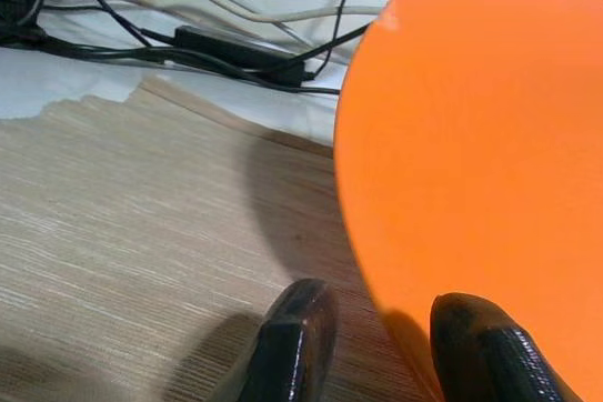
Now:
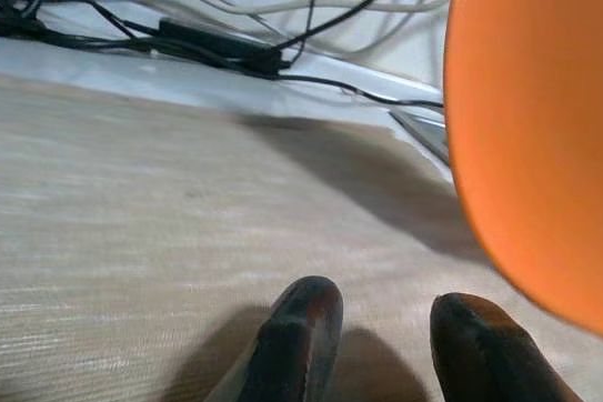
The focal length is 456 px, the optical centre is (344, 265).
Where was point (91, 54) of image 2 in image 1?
[99, 65]
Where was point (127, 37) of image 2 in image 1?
[142, 45]
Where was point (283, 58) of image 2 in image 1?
[307, 69]
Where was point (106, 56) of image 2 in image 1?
[115, 67]
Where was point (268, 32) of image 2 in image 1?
[292, 41]
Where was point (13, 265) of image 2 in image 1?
out of view
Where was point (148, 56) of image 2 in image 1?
[162, 66]
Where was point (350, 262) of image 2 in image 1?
hidden
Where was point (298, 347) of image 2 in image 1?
on the gripper
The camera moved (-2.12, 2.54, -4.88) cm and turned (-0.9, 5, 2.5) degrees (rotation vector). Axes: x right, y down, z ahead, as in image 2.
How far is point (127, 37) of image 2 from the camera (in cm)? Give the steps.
In image 1: (142, 45)
Lens distortion: small
With the camera's turn undone = (142, 45) rotated by (0.9, -5, -2.5) degrees = (80, 36)
Disparity in x = 80 - 127 = -47 px
Pixels from centre = 80 - 344 = -264 px
Depth = (focal length * move right - pixels from centre * move ahead) / disparity = (456 * (-2.12) - (-264) * (-4.88)) / (-47) = (-966.72 - 1288.32) / (-47) = -2255.04 / (-47) = 48.0 cm
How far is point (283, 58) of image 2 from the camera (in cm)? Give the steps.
In image 1: (307, 69)
Lens distortion: small
With the camera's turn undone = (307, 69) rotated by (0.9, -5, -2.5) degrees = (257, 61)
Disparity in x = 257 - 283 = -26 px
Pixels from centre = 257 - 344 = -87 px
Depth = (focal length * move right - pixels from centre * move ahead) / disparity = (456 * (-2.12) - (-87) * (-4.88)) / (-26) = (-966.72 - 424.56) / (-26) = -1391.28 / (-26) = 53.5 cm
